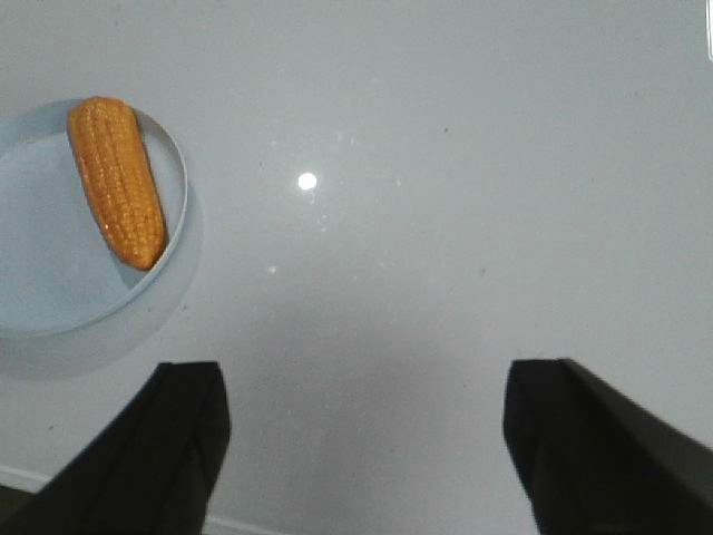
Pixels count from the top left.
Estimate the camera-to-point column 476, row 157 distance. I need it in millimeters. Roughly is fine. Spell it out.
Four hundred five millimetres.
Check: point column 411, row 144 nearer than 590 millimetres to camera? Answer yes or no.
Yes.
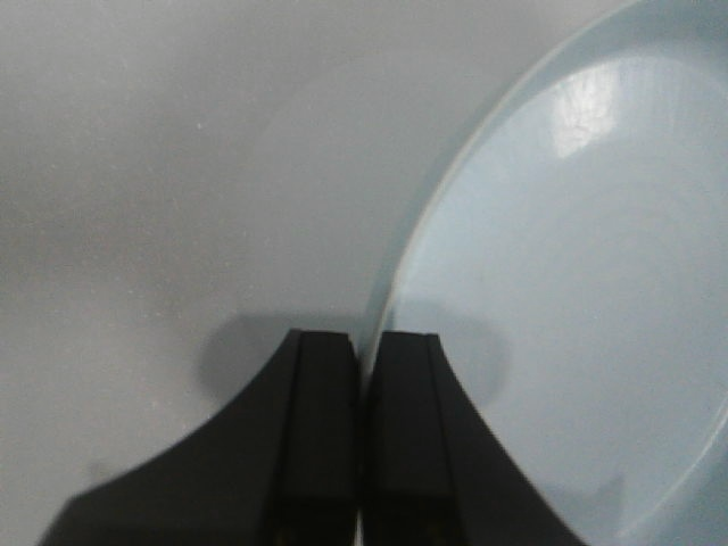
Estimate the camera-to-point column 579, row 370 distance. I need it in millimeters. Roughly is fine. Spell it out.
One hundred fifty-nine millimetres.
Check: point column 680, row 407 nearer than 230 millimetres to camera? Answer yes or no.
Yes.
